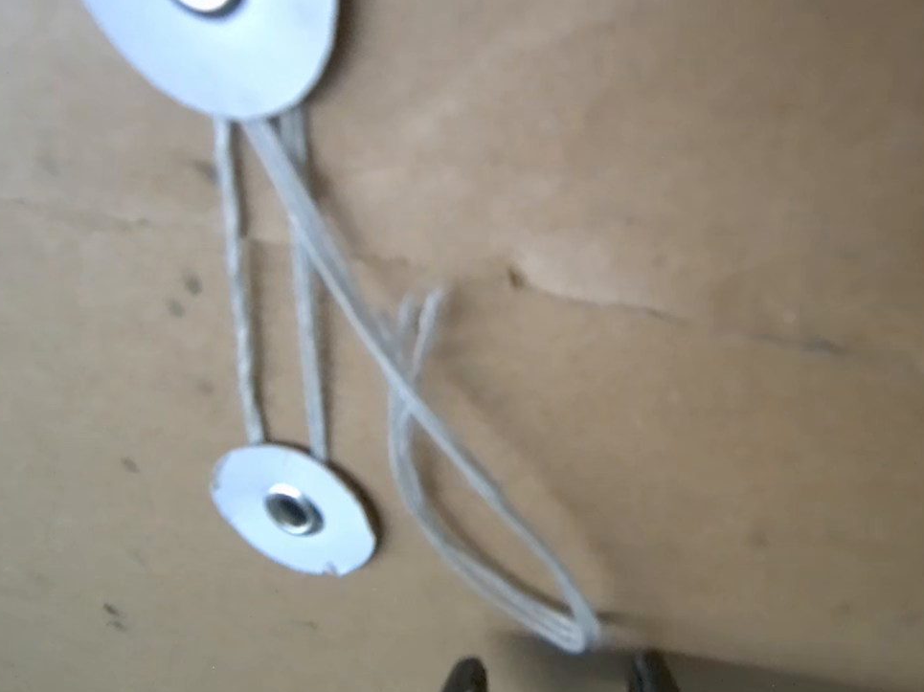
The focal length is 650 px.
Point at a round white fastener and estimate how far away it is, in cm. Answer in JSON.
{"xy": [282, 496], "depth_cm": 9.7}
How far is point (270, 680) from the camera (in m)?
0.140
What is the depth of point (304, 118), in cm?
6.3
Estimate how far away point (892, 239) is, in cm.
5.3
